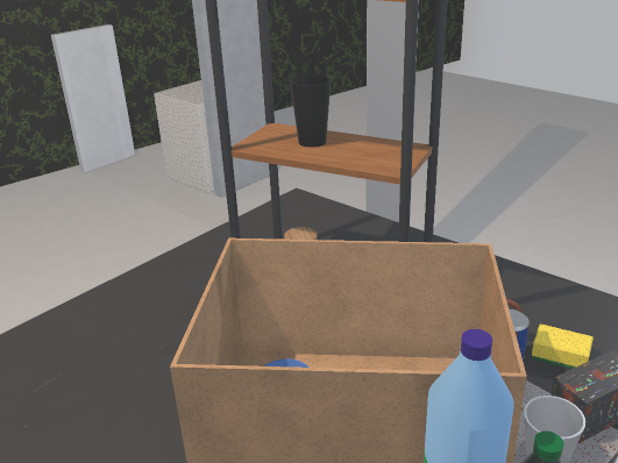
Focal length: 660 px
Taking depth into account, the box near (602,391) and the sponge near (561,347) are 6 in apart.
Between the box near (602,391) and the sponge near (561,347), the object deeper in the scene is the sponge.
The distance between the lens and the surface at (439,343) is 42 in.
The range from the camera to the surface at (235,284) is 41 in.
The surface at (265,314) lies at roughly 42 in from the camera.
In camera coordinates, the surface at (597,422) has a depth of 35 in.
